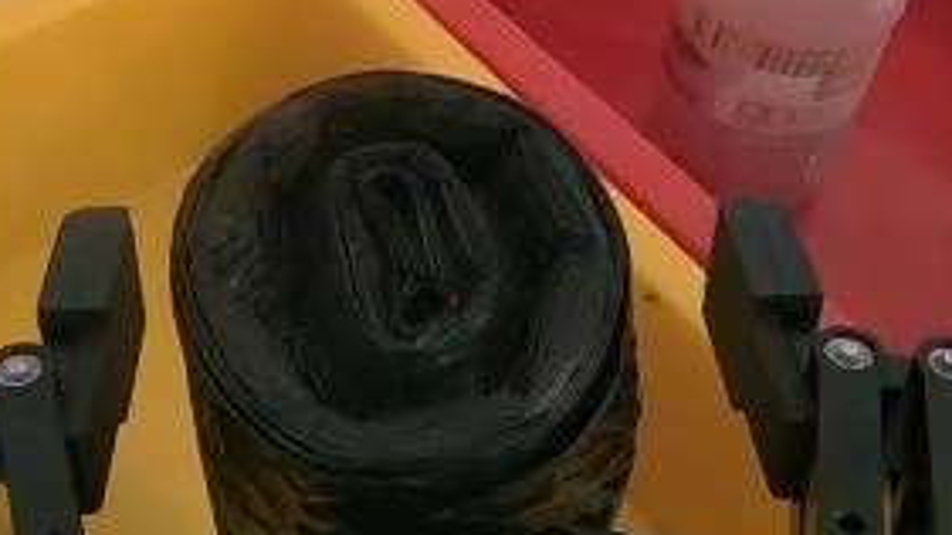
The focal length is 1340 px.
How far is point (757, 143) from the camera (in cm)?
31.3
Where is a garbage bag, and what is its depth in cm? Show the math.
Pixel: (398, 336)
Edges: (177, 324), (630, 287)
Apparent size = √((630 − 177)² + (324 − 287)²) = 455 px
Actual size ≈ 4.8 cm
Distance from the camera = focal length × actual size / apparent size = 1340 × 4.8 / 455 = 14.1 cm
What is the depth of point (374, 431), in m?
0.131
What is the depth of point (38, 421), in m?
0.143
